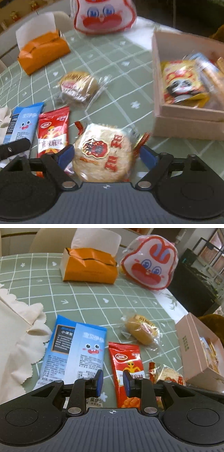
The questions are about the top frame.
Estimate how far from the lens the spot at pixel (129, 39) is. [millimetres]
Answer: Somewhere near 324 millimetres.
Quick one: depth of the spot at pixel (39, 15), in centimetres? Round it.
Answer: Looks like 25 centimetres.
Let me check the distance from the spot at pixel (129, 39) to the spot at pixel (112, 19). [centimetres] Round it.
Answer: Approximately 9 centimetres.
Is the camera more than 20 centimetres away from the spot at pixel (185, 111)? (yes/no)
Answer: no
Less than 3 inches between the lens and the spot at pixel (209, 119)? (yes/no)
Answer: no
